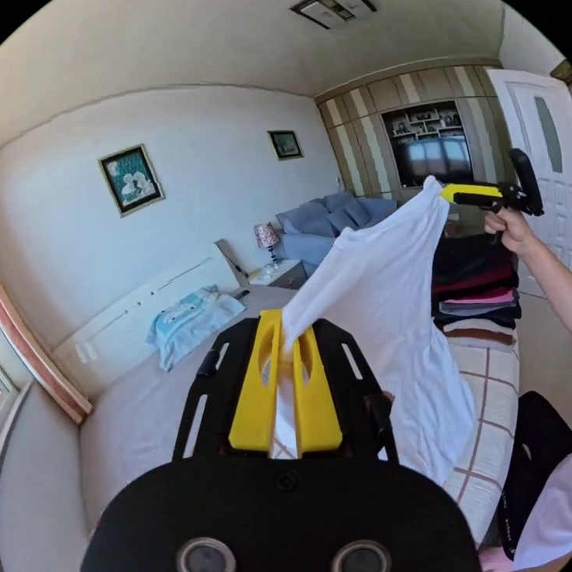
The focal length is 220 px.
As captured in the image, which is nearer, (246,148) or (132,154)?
(132,154)

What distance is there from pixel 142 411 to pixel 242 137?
2.998m

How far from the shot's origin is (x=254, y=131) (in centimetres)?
250.8

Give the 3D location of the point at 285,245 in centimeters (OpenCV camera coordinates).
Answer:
(-0.3, -49.1, 261.3)

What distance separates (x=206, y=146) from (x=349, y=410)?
2749 mm

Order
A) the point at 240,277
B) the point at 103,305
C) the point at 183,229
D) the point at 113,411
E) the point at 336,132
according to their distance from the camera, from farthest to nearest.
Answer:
1. the point at 336,132
2. the point at 240,277
3. the point at 183,229
4. the point at 103,305
5. the point at 113,411

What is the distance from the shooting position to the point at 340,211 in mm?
3178

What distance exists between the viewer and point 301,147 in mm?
3092

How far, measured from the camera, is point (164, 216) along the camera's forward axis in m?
1.864

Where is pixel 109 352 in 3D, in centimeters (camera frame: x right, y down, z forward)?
(-152.4, 52.3, 143.6)

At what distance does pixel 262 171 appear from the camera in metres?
2.628

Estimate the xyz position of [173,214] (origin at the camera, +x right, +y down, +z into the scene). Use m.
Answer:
(-1.090, -0.730, 1.920)

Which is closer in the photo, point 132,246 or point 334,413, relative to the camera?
point 334,413

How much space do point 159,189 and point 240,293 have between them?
132.6 cm

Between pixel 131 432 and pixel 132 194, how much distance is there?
1946 mm

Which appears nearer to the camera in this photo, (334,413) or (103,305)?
(334,413)

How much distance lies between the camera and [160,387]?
1.168 meters

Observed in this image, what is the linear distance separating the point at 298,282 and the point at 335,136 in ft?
10.042

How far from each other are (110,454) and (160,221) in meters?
1.925

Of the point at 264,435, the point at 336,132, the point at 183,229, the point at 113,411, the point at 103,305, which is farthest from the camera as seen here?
the point at 336,132

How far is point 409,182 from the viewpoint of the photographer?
330.4 centimetres

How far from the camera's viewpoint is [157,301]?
1.763 m

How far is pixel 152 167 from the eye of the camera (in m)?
1.736
